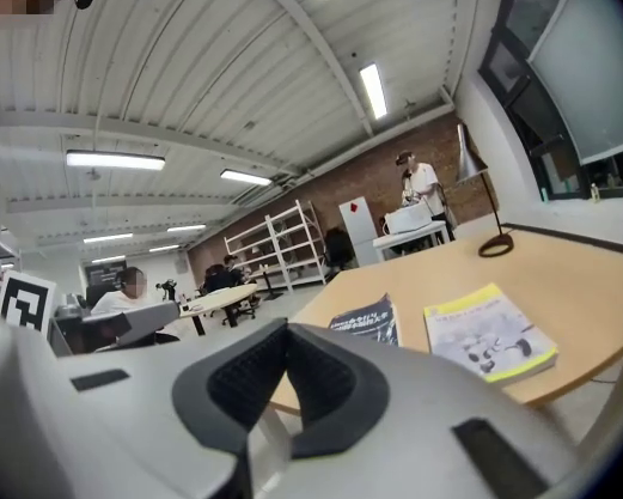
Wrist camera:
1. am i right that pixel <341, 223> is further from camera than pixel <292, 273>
No.
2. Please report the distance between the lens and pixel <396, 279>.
Maybe 0.76 meters.
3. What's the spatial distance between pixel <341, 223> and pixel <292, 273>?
I get 2.00 meters.
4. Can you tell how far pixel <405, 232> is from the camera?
Close to 2.00 meters.
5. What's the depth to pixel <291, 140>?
Looks like 2.95 meters.
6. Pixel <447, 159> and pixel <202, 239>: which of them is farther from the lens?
Looks like pixel <202, 239>.
